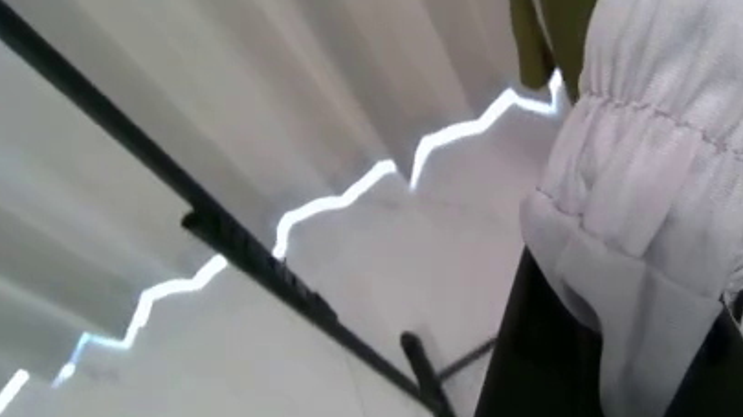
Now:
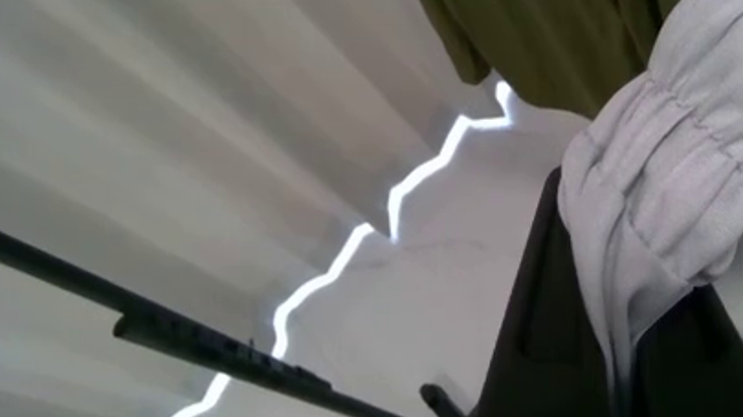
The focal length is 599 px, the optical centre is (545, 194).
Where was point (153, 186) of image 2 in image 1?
[211, 71]
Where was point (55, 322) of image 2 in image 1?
[85, 169]
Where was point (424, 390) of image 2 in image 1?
[404, 336]
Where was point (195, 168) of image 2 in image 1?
[254, 66]
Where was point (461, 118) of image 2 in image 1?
[508, 93]
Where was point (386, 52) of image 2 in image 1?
[462, 11]
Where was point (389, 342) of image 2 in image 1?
[382, 281]
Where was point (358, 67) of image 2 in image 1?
[432, 17]
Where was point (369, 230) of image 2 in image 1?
[391, 170]
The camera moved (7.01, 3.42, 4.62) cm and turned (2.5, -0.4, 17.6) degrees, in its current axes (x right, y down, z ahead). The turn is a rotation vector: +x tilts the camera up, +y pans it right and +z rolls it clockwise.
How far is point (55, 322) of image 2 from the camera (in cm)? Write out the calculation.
In image 1: (85, 169)
Lens distortion: too large to triangulate
Depth: about 114.7 cm
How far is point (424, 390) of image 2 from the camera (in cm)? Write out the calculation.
In image 1: (404, 336)
Lens distortion: small
Without the rotation = (404, 336) rotated by (-2.5, 0.4, -17.6) degrees = (461, 399)
Shift in x = 461 - 424 = 37 px
Pixels from centre = 461 - 545 = -84 px
Depth = (focal length * move right - pixels from centre * move ahead) / shift = (599 * 7.01 - (-84) * 4.62) / 37 = (4198.99 - (-388.08)) / 37 = 4587.07 / 37 = 124.0 cm
